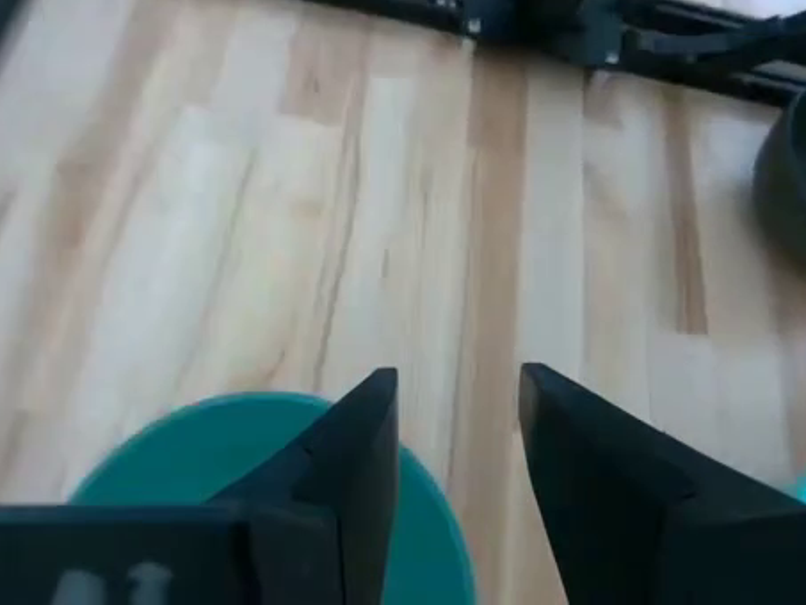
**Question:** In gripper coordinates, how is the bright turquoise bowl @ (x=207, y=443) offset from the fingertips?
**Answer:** Move the gripper 8.6 centimetres left, 7.5 centimetres down and 9.1 centimetres forward.

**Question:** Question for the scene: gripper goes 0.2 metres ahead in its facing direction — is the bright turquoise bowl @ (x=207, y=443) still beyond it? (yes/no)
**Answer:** no

